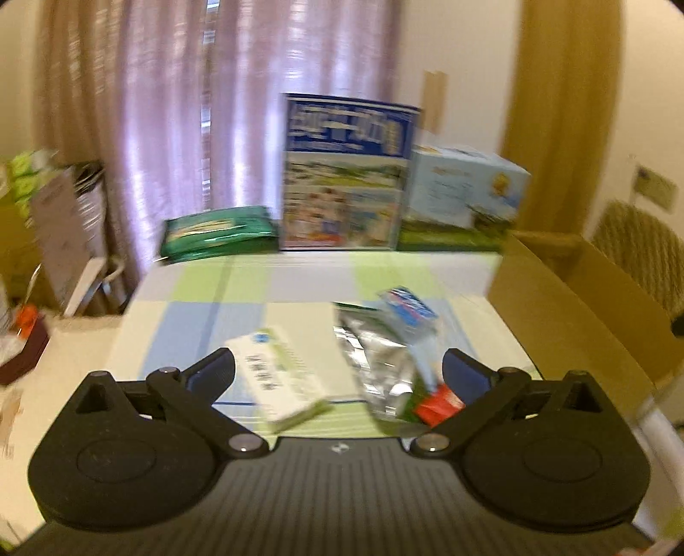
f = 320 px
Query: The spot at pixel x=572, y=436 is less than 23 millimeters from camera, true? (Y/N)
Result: N.
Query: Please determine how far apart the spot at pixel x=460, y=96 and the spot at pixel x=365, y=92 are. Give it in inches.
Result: Roughly 22.8 inches.
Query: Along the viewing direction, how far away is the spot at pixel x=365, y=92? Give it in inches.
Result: Roughly 49.3 inches.
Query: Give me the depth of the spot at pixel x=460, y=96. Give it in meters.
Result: Roughly 0.806 meters.
